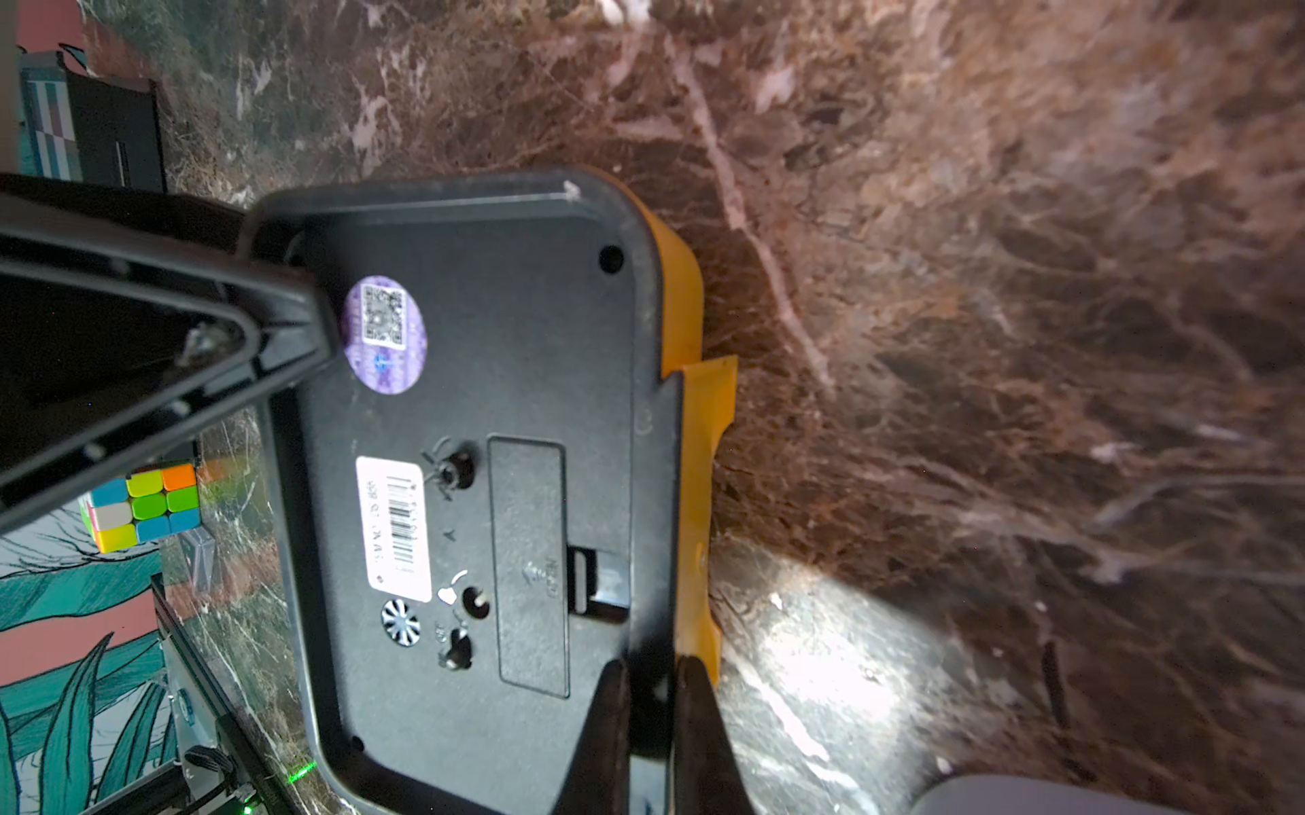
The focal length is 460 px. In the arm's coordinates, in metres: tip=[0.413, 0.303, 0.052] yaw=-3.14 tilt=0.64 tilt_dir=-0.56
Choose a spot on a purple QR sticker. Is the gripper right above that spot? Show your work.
Purple QR sticker: pixel (383, 333)
Going straight down, the gripper lands at: (719, 601)
Gap right in the picture ≈ -0.066 m
Gap up in the picture ≈ 0.066 m
Picture right, in the arm's axes = (cos(yaw), sin(yaw)) = (cos(-3.14), sin(-3.14)) = (-1.000, -0.002)
Picture up, in the arm's axes = (-sin(yaw), cos(yaw)) = (0.002, -1.000)
Move = gap right * picture right + gap up * picture up = -0.066 * (-1.000, -0.002) + 0.066 * (0.002, -1.000) = (0.066, -0.066) m
Target = tip + move = (0.413, 0.303) + (0.066, -0.066) = (0.479, 0.237) m
Length of the move = sqrt(0.066^2 + (-0.066)^2) = 0.093 m
Lined up (within 0.02 m)? 0.093 >= 0.02, so no
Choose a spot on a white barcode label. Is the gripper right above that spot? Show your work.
White barcode label: pixel (393, 528)
Going straight down, the gripper lands at: (719, 601)
Gap right in the picture ≈ -0.068 m
Gap up in the picture ≈ 0.021 m
Picture right, in the arm's axes = (cos(yaw), sin(yaw)) = (cos(-3.14), sin(-3.14)) = (-1.000, -0.002)
Picture up, in the arm's axes = (-sin(yaw), cos(yaw)) = (0.002, -1.000)
Move = gap right * picture right + gap up * picture up = -0.068 * (-1.000, -0.002) + 0.021 * (0.002, -1.000) = (0.068, -0.021) m
Target = tip + move = (0.413, 0.303) + (0.068, -0.021) = (0.481, 0.282) m
Length of the move = sqrt(0.068^2 + (-0.021)^2) = 0.071 m
Lined up (within 0.02 m)? 0.071 >= 0.02, so no
